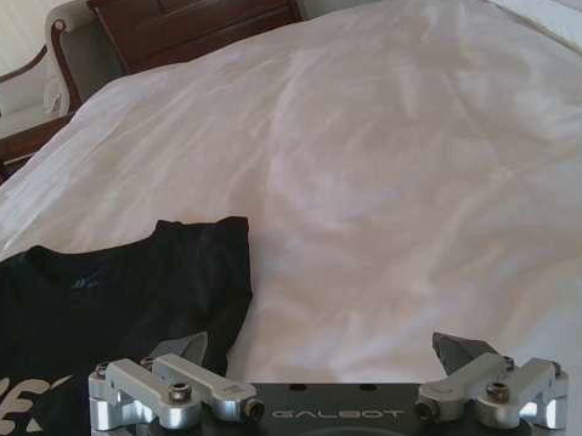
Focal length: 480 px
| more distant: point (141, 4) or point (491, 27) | point (141, 4) |
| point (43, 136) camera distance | 64.8 inches |
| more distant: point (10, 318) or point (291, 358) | point (10, 318) |
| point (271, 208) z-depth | 21.0 inches |
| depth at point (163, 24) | 111.7 inches |
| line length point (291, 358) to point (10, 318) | 13.3 inches |
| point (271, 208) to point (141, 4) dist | 106.3 inches |
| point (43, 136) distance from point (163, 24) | 58.0 inches |
